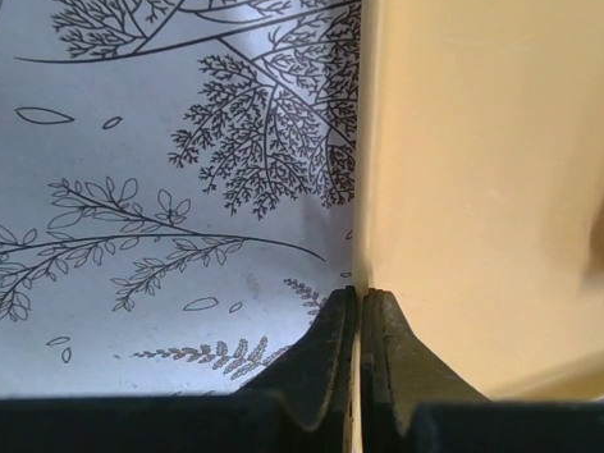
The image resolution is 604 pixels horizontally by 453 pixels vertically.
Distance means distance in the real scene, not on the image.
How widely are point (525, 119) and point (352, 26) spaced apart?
0.182ft

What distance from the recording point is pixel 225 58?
110mm

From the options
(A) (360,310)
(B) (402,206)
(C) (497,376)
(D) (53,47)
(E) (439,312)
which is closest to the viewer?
(D) (53,47)

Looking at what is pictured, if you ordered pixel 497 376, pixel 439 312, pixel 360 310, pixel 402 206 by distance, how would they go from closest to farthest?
pixel 360 310 → pixel 402 206 → pixel 439 312 → pixel 497 376

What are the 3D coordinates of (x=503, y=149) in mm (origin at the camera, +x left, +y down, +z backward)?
(-54, -21, -141)

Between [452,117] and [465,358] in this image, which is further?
[465,358]

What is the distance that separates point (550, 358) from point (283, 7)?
0.174m

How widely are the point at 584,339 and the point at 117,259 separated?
17.8 cm

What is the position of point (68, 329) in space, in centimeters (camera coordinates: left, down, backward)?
(5.5, 2.5, -13.8)

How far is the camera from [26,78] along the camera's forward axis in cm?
10.3

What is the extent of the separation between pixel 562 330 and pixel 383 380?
0.148 meters

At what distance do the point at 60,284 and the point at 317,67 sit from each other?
0.075m

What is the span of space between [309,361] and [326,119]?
5.6 centimetres

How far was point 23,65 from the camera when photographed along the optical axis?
0.333ft

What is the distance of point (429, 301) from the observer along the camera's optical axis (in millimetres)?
168

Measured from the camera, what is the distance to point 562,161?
0.150 m

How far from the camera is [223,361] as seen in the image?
161mm

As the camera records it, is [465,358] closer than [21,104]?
No

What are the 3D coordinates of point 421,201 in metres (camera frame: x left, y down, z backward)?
(-0.032, -0.007, -0.144)

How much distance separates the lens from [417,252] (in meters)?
0.154

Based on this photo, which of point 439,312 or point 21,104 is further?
point 439,312

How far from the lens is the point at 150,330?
0.146 m

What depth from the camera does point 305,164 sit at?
129 mm
